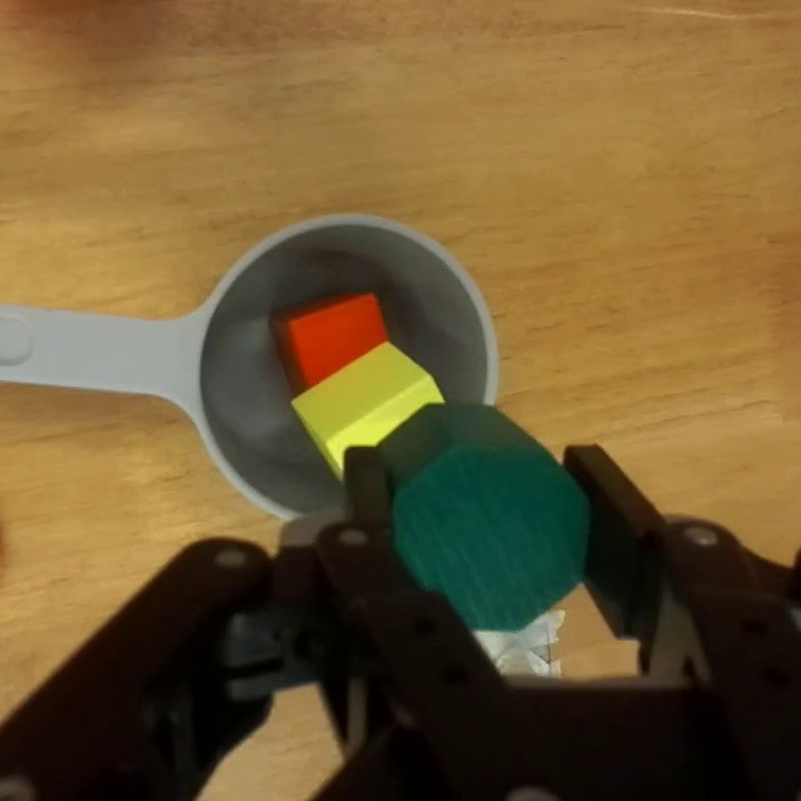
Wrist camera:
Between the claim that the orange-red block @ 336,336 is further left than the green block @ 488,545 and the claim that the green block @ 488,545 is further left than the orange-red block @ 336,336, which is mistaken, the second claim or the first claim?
the second claim

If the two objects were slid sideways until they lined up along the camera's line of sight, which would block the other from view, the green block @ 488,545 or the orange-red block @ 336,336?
the green block

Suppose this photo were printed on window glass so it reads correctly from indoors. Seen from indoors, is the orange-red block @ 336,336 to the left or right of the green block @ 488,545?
left

